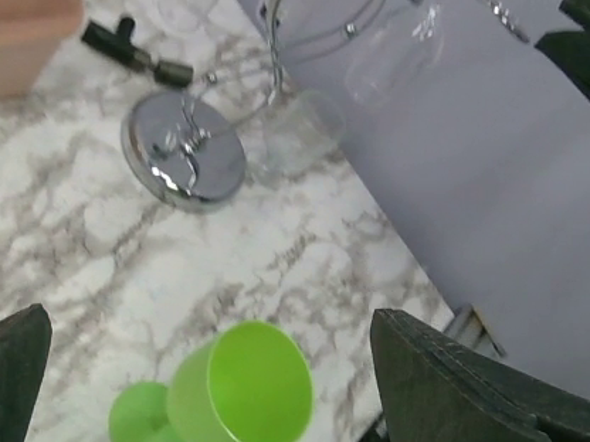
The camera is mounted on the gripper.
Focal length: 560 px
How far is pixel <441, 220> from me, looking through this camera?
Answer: 31.4 in
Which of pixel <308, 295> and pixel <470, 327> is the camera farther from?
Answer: Pixel <470, 327>
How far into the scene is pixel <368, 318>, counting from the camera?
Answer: 27.2 in
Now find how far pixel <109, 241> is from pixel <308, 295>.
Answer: 9.5 in
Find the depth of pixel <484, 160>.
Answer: 29.0 in
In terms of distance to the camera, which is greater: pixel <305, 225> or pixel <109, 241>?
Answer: Pixel <305, 225>
